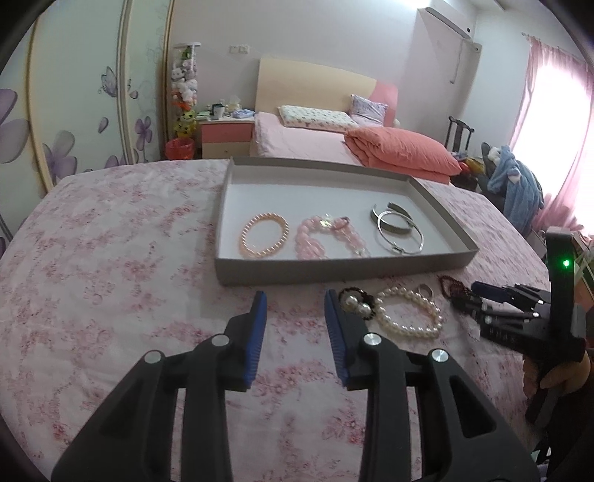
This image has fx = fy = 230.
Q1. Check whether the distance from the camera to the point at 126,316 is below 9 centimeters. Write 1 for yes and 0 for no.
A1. 0

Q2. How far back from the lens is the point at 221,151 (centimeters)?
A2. Depth: 180.0 centimeters.

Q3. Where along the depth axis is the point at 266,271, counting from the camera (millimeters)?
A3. The depth is 184 millimeters.

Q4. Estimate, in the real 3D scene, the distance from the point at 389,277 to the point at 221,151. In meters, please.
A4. I get 1.926 meters.

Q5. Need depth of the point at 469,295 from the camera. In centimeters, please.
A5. Its depth is about 20.1 centimeters.

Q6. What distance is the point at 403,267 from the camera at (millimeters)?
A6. It's 219 millimeters away.

